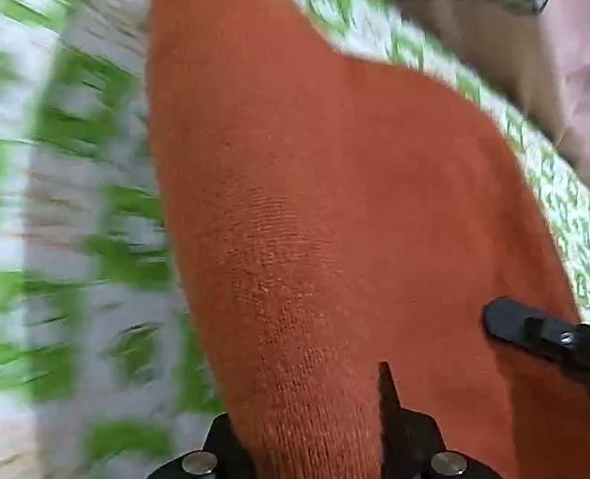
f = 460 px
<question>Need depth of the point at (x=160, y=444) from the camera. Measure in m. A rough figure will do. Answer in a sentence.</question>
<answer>The point at (x=160, y=444) appears at a camera distance of 0.15 m.</answer>
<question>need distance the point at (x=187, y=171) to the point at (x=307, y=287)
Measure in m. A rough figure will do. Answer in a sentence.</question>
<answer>The 3D distance between the point at (x=187, y=171) and the point at (x=307, y=287) comes to 0.04 m.</answer>
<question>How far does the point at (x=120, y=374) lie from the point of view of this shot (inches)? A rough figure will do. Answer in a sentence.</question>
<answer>The point at (x=120, y=374) appears at a camera distance of 6 in.</answer>
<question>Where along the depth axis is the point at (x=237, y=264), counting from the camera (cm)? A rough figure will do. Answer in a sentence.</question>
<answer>Along the camera's viewing axis, the point at (x=237, y=264) is 9 cm out.</answer>
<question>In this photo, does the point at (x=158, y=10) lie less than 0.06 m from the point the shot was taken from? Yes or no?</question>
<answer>no</answer>
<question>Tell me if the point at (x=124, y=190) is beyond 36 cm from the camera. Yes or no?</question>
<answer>no</answer>
